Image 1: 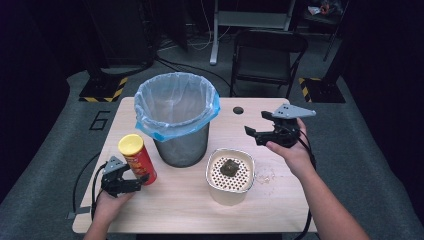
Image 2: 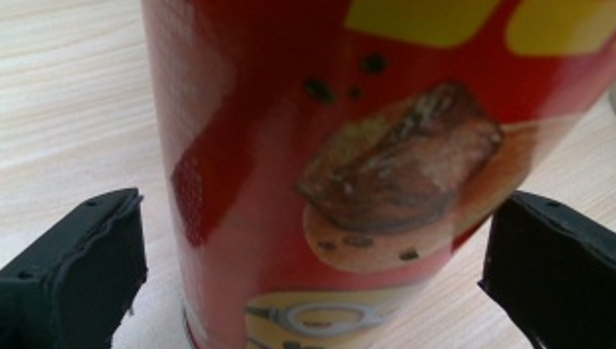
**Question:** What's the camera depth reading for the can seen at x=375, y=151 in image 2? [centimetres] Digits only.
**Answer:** 5.2

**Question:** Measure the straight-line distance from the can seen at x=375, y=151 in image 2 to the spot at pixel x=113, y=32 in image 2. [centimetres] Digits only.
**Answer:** 23.8

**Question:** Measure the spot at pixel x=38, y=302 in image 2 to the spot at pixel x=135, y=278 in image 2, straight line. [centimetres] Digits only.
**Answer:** 2.6

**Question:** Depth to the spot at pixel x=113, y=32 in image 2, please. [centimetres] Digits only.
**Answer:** 24.2

